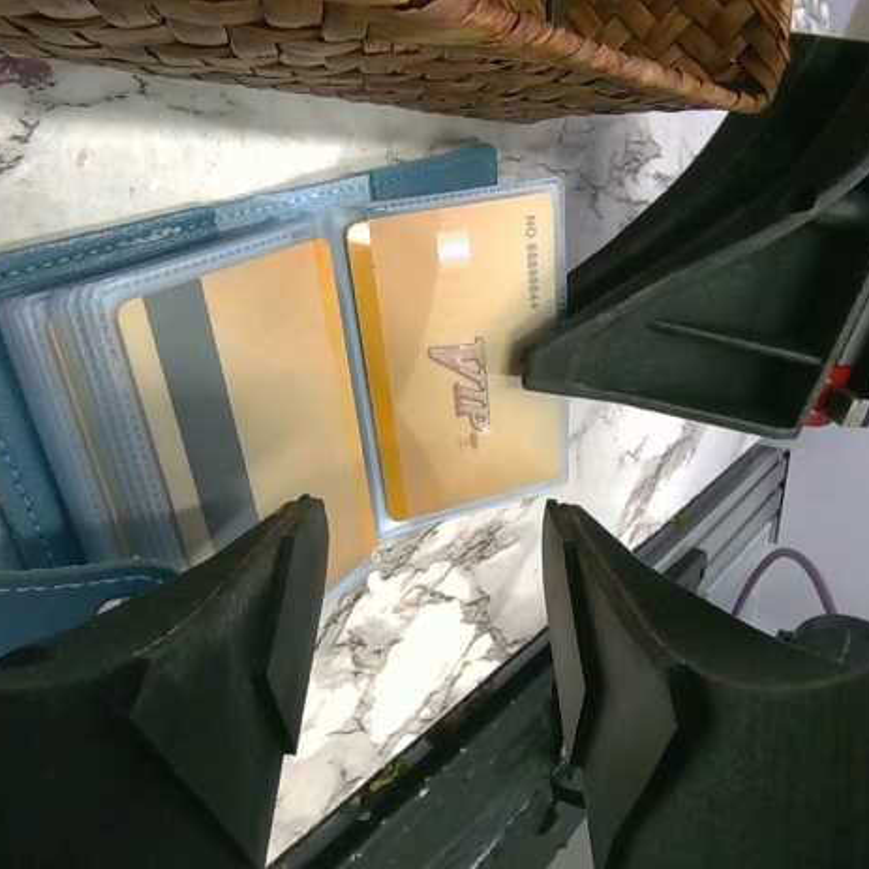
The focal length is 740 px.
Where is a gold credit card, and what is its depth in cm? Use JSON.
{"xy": [453, 282], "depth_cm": 18.7}
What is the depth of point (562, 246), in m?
0.19
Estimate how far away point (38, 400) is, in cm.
12.6
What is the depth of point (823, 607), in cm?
66.4
